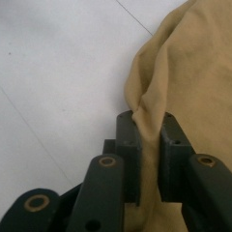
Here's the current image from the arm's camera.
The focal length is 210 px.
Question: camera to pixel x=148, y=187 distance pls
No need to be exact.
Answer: 8 cm

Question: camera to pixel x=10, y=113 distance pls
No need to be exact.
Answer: 12 cm

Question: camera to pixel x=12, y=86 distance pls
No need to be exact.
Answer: 13 cm

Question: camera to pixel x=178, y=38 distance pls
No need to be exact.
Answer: 10 cm

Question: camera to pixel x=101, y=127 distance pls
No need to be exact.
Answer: 12 cm

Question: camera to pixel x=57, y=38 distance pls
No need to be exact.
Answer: 14 cm

